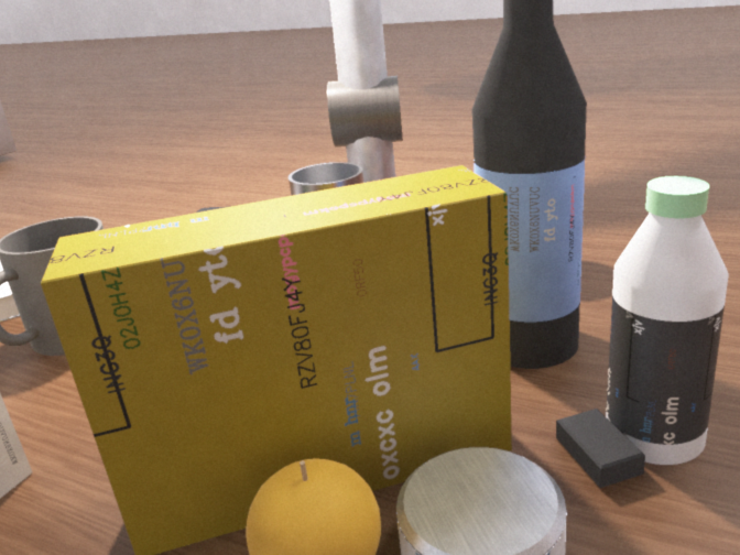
The camera is separated from the bottle near 666,325 by 13.9 inches.
The camera's distance to the block near 600,447 comes out to 15.2 inches.
The front-to-back separation from the box near 286,343 back to the surface at 351,69 is 13.5 inches.
